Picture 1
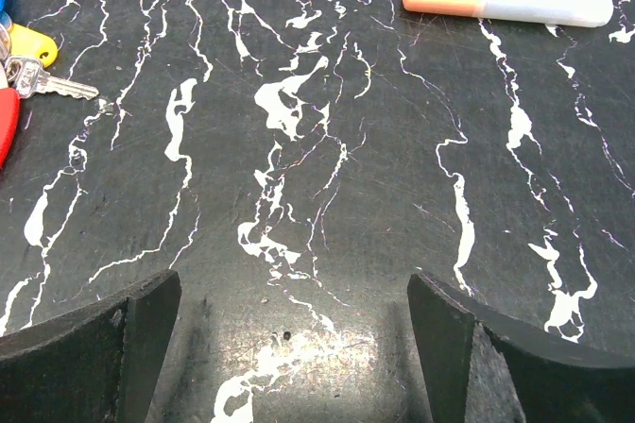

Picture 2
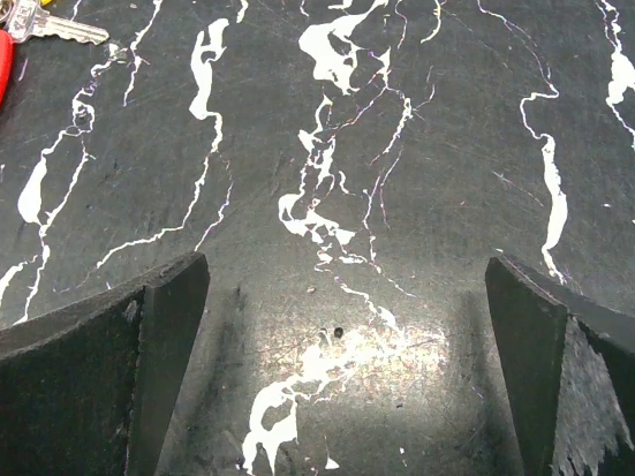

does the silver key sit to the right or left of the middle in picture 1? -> left
